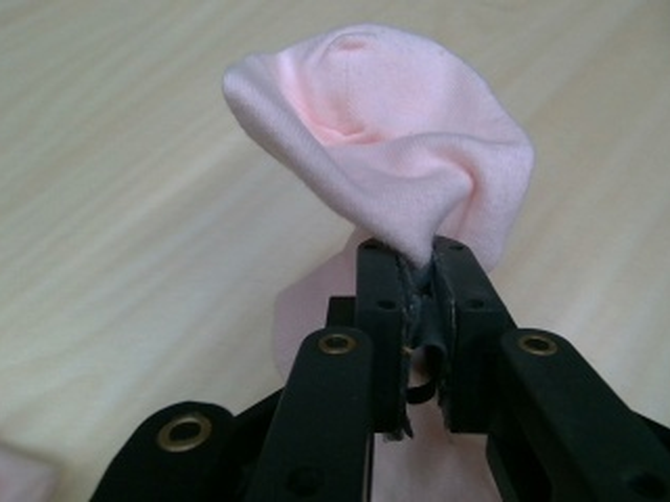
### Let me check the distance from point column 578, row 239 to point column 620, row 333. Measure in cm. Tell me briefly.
Roughly 4.6 centimeters.

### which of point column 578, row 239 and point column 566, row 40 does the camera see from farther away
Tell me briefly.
Point column 566, row 40 is the farther one.

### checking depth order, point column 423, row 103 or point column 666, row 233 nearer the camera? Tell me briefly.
It's point column 423, row 103.

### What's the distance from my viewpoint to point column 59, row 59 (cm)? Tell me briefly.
Somewhere near 23.5 centimeters.

